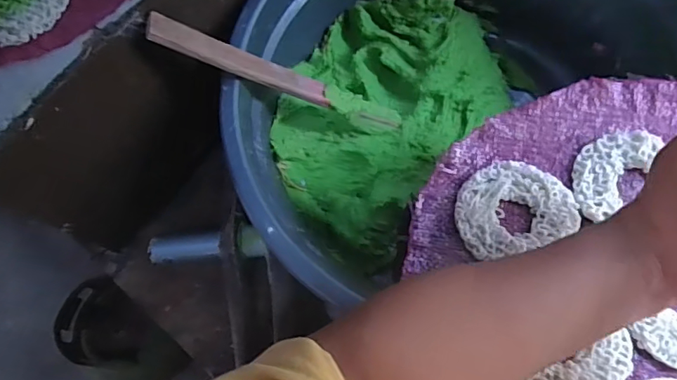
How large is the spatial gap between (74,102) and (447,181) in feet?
0.913

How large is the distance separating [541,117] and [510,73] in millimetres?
235

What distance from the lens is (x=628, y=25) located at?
1.596ft

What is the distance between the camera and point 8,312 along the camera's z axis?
121.9cm

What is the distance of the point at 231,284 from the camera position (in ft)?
1.618

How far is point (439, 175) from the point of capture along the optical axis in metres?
0.374

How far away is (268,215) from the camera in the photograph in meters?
0.386

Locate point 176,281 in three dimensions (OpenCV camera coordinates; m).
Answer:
(-0.173, 0.097, 0.539)

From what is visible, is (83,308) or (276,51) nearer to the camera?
(276,51)

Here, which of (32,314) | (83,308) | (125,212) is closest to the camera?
(125,212)

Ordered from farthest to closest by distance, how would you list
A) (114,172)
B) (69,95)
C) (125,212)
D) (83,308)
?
(83,308) > (125,212) > (114,172) > (69,95)

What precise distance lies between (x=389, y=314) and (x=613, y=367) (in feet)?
0.564

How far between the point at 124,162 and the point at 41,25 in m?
0.154

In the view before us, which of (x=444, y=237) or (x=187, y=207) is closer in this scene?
(x=444, y=237)

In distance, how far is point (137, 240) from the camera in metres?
0.550

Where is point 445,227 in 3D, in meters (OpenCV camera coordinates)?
(0.075, 0.026, 0.366)

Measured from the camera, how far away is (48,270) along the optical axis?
4.069ft

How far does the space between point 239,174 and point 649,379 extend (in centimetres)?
30.8

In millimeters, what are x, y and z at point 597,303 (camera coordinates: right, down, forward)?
(132, 58, 268)

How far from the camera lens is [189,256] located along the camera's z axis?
529mm

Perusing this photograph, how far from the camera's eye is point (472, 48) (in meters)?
0.554

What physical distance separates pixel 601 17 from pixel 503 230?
0.286 m

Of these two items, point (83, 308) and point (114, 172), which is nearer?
point (114, 172)
